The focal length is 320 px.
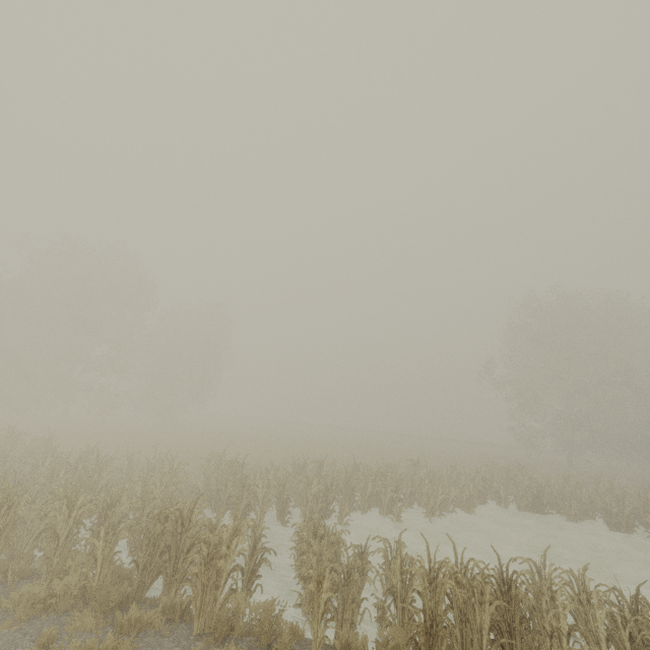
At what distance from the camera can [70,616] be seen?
5949mm

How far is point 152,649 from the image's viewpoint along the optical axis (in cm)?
548

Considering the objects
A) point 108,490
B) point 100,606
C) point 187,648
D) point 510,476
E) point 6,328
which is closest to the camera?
point 187,648

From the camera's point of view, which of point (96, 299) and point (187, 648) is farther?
point (96, 299)

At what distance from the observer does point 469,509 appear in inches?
613

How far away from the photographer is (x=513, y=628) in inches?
220

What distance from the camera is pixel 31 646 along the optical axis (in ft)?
16.8

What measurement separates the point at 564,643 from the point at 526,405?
31171 mm

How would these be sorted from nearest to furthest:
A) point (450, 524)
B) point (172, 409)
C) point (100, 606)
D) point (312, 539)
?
point (100, 606) → point (312, 539) → point (450, 524) → point (172, 409)

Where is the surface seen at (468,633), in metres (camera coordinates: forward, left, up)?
(5.69, -2.52, -5.40)

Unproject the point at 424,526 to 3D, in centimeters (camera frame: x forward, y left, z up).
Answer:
(1441, -439, -894)

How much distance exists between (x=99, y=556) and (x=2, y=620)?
155 cm

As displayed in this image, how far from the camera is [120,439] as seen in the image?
2420cm

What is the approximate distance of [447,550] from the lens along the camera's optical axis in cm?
1238

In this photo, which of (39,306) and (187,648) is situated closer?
(187,648)

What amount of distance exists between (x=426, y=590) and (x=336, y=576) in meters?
2.27

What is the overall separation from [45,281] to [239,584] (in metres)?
35.0

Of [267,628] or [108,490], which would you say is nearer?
[267,628]

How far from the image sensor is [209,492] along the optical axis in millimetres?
13102
